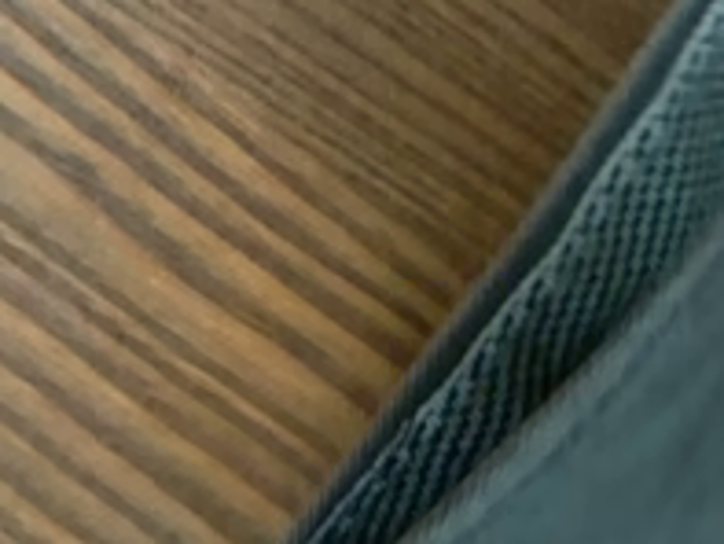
What is the direct line distance between the spot at (130, 398) and the spot at (123, 38) in centimetres?
4.9 cm
How much distance separates the camera from the spot at (67, 93) in centimetres?
14.6 cm
Checking: how far is the spot at (516, 174) from my camera right now in centimetres?
15.7 cm
Is it more than 7 cm from the camera to the spot at (509, 101)? Reply YES or NO.
YES
What's the 3D distance the spot at (67, 93) to the spot at (509, 101) in centimetres?
5.4 cm
Need depth of the spot at (211, 362) from the camera. [centimetres]
16.2 cm
Need depth of the spot at (130, 398) from the camera. [centimetres]
16.2 cm
